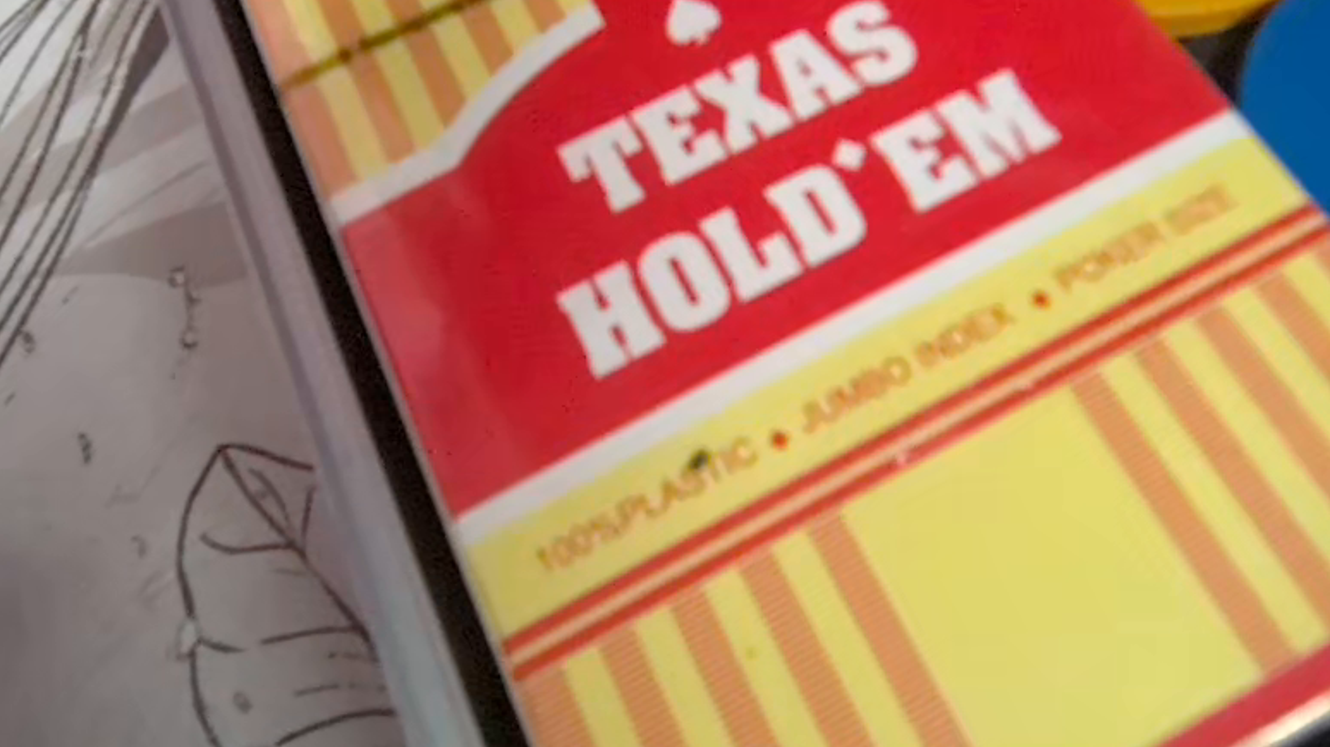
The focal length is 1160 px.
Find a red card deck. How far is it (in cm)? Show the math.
Pixel: (830, 366)
Edge pixels: (441, 538), (1203, 75)
Span in the image = sqrt((1203 - 441)^2 + (538 - 75)^2) = 892 px
Physical span ≈ 6.4 cm
Depth = focal length * physical span / span in the image = 1160 * 6.4 / 892 = 8.3 cm
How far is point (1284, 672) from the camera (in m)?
0.069
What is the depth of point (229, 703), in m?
0.111
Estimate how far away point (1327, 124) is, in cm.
9.4
